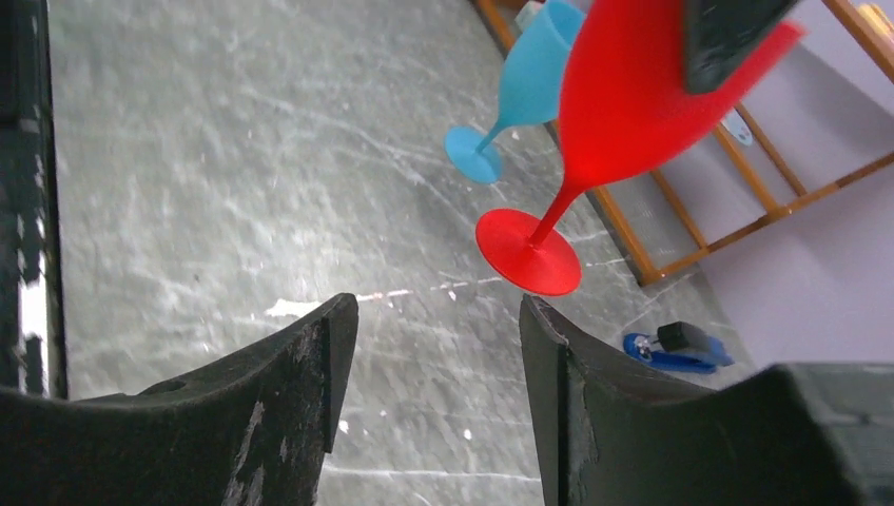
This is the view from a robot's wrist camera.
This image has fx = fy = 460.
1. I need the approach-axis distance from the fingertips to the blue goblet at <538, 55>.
27.7 centimetres
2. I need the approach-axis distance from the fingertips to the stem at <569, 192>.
11.3 centimetres
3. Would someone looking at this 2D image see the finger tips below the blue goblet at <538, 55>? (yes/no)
Yes
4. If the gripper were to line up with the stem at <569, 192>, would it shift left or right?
Right
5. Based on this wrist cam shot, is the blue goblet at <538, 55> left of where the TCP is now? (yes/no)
No
